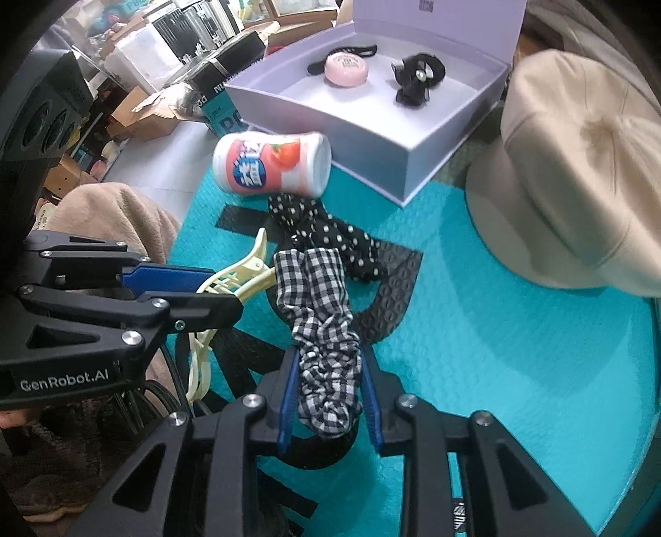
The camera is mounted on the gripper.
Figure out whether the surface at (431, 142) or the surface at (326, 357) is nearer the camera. surface at (326, 357)
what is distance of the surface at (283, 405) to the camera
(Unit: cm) 7.9
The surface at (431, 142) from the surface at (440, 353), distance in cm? 13.6
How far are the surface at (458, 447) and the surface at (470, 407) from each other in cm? 8.7
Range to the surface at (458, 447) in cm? 6.4
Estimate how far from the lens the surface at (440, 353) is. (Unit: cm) 14.7
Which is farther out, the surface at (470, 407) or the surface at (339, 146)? surface at (339, 146)
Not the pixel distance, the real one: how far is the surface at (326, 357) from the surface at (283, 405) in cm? 3.6
